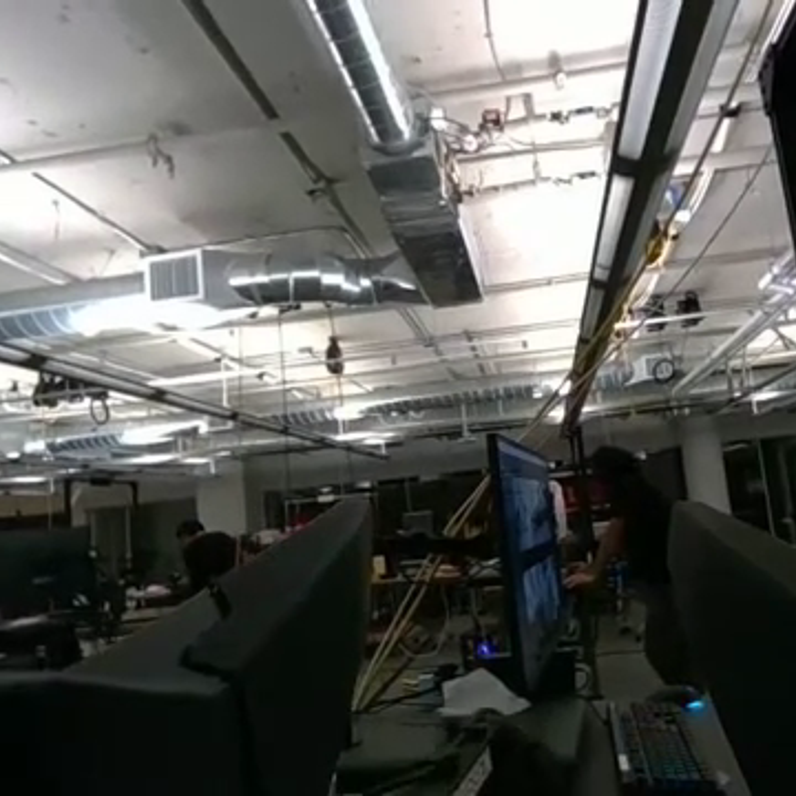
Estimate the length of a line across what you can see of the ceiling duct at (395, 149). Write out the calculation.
Actual size ≈ 25.7 cm
Endpoints: (365, 161), (429, 137)
Size in the image = √((429 − 365)² + (161 − 137)²) = 68 px
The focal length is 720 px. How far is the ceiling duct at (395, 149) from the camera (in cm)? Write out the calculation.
Depth = focal length × actual size / size in the image = 720 × 25.7 / 68 = 272.1 cm
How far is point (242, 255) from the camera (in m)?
3.591
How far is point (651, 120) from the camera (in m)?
1.795
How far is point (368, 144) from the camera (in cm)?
273.9
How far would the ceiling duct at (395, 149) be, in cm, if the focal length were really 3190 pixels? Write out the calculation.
Depth = focal length × actual size / size in the image = 3190 × 25.7 / 68 = 1205.6 cm
